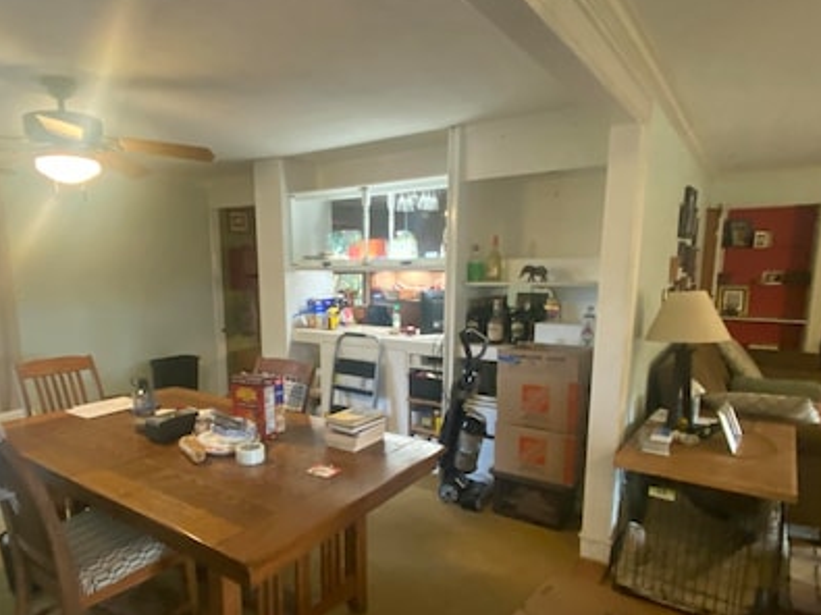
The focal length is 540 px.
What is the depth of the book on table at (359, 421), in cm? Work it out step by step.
Opposite edges: (325, 421), (385, 421)
Physical size ~ 23.5 cm
Size in pixels = 385 - 325 = 60 px
Depth = focal length * physical size / size in pixels = 540 * 23.5 / 60 = 211.5 cm
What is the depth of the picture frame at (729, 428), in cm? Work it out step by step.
Opposite edges: (722, 403), (738, 452)
Physical size ~ 23.5 cm
Size in pixels = sqrt((738 - 722)**2 + (452 - 403)**2) = 52 px
Depth = focal length * physical size / size in pixels = 540 * 23.5 / 52 = 244.0 cm
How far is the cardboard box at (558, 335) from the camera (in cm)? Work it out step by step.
Opposite edges: (533, 332), (582, 334)
Physical size ~ 29.2 cm
Size in pixels = sqrt((582 - 533)**2 + (334 - 332)**2) = 49 px
Depth = focal length * physical size / size in pixels = 540 * 29.2 / 49 = 321.8 cm
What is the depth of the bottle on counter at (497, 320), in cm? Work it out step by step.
Opposite edges: (500, 296), (495, 343)
Physical size ~ 30.1 cm
Size in pixels = sqrt((500 - 495)**2 + (343 - 296)**2) = 47 px
Depth = focal length * physical size / size in pixels = 540 * 30.1 / 47 = 345.8 cm
